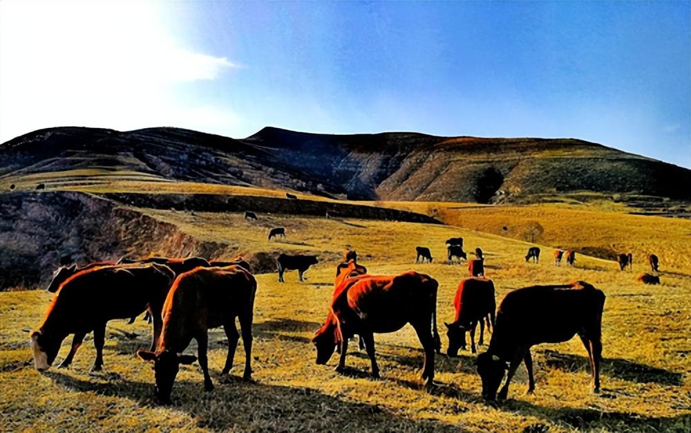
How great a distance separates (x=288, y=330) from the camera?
1630 centimetres

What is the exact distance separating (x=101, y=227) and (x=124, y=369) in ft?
136

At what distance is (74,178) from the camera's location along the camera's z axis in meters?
76.2

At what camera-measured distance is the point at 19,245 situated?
42.1 m

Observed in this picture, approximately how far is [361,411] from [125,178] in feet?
264

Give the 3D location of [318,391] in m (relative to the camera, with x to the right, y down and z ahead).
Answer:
(-0.57, 3.74, 9.94)

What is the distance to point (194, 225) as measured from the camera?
4541cm

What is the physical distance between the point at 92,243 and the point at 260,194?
92.0ft

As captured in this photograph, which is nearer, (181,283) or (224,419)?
(224,419)

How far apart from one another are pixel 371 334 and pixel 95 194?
5191 cm

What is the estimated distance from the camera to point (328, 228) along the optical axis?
51250mm

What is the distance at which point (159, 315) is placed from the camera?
40.6ft

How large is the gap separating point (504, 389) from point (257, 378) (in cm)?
556

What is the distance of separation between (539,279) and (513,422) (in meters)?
20.5

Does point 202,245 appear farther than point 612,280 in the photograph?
Yes

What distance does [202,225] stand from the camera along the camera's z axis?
45.5 metres

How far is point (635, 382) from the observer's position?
10.8 meters

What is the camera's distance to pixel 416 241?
153ft

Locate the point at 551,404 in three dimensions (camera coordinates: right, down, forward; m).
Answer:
(4.14, 3.77, 9.30)

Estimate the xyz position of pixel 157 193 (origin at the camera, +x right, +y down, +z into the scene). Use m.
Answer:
(-23.74, -2.92, 58.47)

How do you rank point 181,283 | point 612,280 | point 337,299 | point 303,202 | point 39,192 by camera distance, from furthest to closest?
point 303,202 > point 39,192 > point 612,280 > point 337,299 > point 181,283

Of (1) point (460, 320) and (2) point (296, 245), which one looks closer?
(1) point (460, 320)

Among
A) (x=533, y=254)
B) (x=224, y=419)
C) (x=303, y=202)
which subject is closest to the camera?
(x=224, y=419)
